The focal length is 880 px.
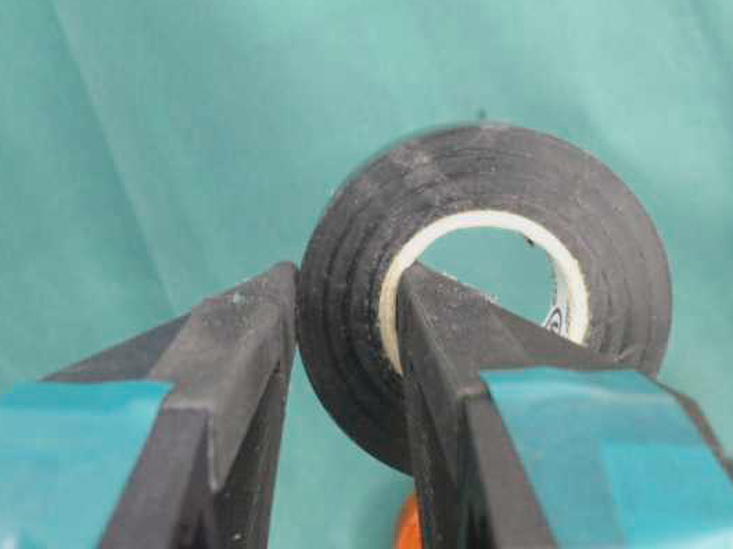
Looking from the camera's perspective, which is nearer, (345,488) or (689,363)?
(689,363)

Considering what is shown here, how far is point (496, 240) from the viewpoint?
0.320 m

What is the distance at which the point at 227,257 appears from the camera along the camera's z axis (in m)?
0.321

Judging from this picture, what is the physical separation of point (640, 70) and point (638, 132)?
0.86 inches

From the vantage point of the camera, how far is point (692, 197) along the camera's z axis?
1.046 feet

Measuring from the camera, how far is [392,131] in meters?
0.316

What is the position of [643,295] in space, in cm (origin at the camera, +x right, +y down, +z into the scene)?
(4.5, 0.3, 14.6)

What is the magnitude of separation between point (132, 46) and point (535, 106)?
14.6 centimetres

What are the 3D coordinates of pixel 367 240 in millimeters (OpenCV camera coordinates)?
(0, -6, 147)

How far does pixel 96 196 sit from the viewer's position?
0.318 meters

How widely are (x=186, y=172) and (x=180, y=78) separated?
3.4cm

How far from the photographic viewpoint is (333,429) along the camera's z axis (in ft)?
1.078

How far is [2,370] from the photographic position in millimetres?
104

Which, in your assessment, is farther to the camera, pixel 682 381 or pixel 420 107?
pixel 420 107

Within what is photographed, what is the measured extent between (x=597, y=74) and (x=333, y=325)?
0.202m

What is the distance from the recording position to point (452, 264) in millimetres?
321

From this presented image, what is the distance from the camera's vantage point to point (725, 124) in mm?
316

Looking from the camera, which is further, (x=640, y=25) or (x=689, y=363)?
(x=640, y=25)

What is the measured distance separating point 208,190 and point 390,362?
7.25 inches

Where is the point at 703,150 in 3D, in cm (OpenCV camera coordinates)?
(12.0, -4.4, 31.7)

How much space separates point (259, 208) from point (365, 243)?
0.580 feet
